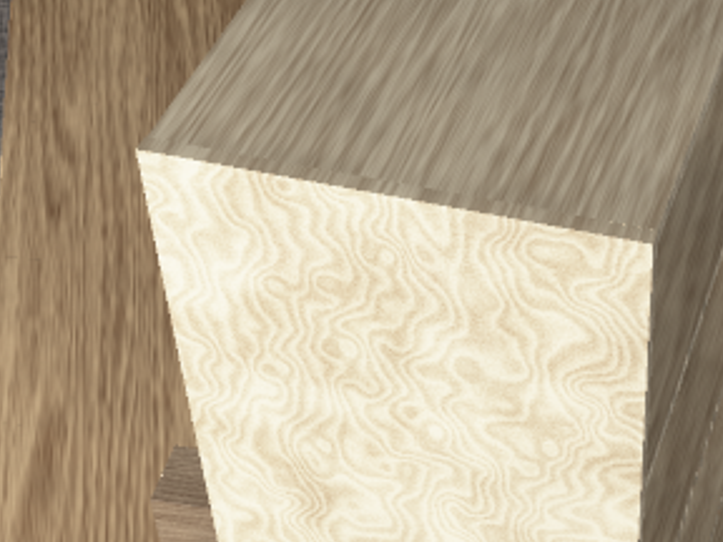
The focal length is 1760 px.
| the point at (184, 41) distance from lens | 2.03 metres |
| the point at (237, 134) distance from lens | 0.80 metres |
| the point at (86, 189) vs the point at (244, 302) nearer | the point at (244, 302) |
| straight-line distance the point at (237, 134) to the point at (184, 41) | 1.25 metres |
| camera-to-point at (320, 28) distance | 0.86 metres |
